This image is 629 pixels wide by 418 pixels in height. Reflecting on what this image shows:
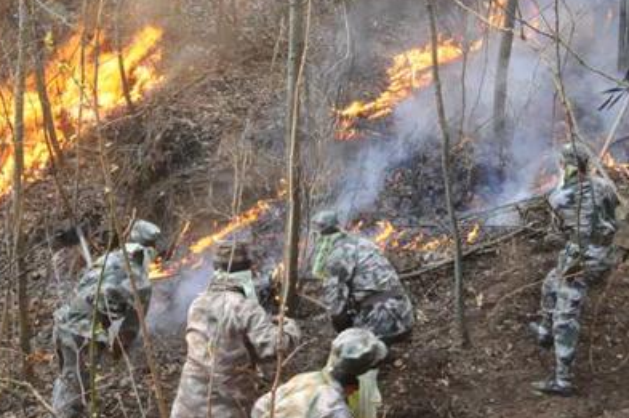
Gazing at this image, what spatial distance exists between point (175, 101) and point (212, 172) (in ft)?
8.81

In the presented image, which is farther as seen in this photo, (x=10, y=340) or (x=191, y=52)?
(x=191, y=52)

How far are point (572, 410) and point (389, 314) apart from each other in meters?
1.67

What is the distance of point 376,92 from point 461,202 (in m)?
3.70

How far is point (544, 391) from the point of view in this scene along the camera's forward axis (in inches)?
279

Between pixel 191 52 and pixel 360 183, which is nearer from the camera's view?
pixel 360 183

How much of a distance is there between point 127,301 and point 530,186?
608 centimetres

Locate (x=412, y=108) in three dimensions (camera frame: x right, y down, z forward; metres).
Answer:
(1.58, -1.64, 12.88)

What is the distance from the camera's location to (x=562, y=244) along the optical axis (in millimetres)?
9086

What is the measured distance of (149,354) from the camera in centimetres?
227

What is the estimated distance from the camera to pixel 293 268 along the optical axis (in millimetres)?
7883

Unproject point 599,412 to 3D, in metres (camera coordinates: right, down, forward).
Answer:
(2.33, 1.67, 6.74)

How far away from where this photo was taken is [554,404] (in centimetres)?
692

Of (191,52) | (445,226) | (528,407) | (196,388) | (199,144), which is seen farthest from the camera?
(191,52)

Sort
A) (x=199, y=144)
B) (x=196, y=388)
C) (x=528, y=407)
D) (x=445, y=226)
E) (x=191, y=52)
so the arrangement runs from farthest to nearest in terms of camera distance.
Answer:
(x=191, y=52) → (x=199, y=144) → (x=445, y=226) → (x=528, y=407) → (x=196, y=388)

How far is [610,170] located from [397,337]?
4744 millimetres

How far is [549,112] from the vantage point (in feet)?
41.6

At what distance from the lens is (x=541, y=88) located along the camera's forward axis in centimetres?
1307

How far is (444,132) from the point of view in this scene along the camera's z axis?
719 cm

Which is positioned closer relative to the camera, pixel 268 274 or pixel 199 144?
pixel 268 274

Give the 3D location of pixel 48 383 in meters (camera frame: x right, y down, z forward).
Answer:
(-2.75, 1.81, 8.02)

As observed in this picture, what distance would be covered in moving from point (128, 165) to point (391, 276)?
567 cm

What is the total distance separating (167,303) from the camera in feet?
29.8
